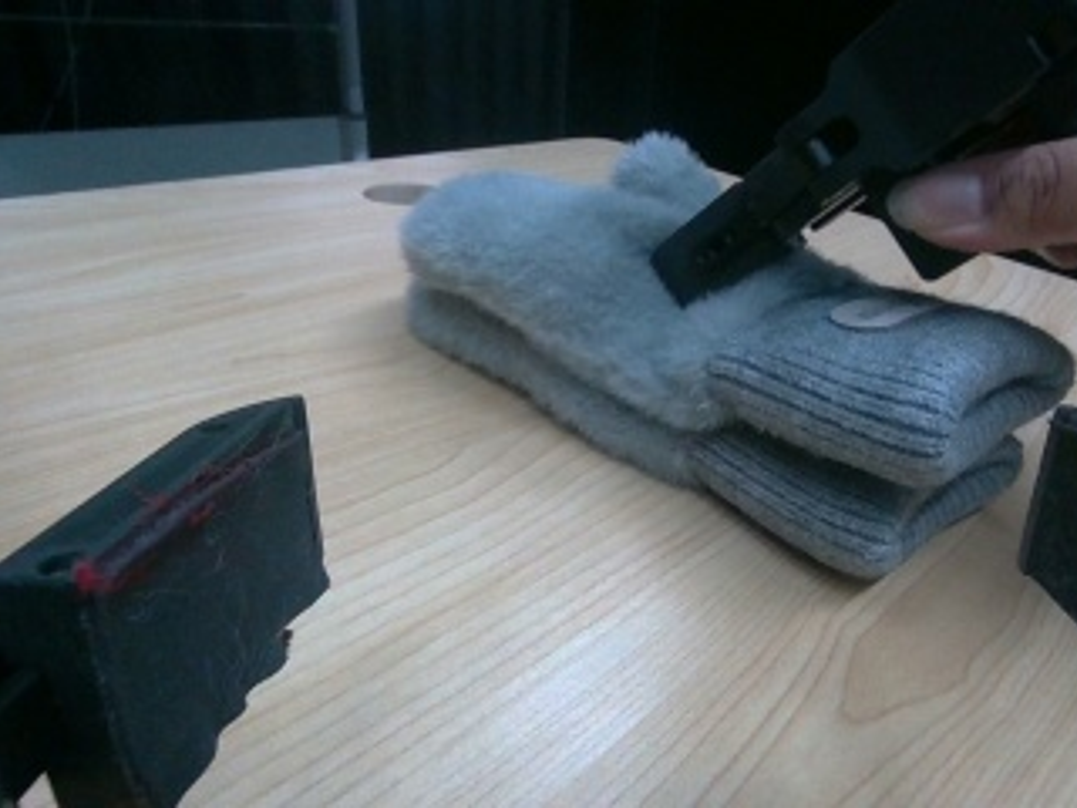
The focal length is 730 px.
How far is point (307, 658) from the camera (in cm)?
15.6
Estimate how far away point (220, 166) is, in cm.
102.5
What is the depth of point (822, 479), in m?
0.188
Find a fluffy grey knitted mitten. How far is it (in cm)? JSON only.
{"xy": [822, 395], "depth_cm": 17.4}
